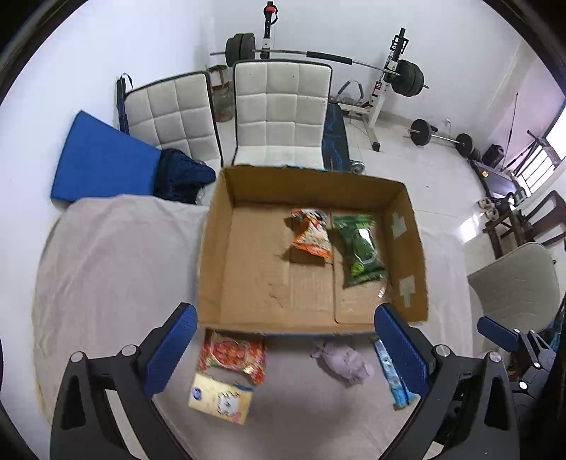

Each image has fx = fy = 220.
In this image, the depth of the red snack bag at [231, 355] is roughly 11.4 in.
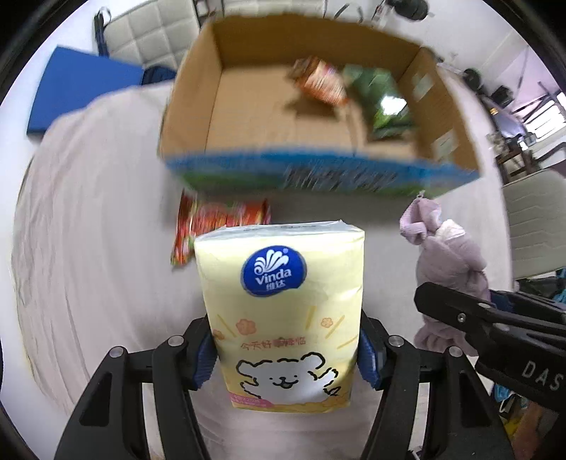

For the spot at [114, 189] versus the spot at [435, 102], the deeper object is the spot at [114, 189].
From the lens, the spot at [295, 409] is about 3.1 in away.
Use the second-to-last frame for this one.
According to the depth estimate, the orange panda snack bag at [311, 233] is 14.0 in from the camera.
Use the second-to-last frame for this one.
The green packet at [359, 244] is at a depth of 13.9 in.
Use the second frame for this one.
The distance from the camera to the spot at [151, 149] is 9.9 in.
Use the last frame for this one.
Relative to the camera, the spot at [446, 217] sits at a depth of 10.3 in.
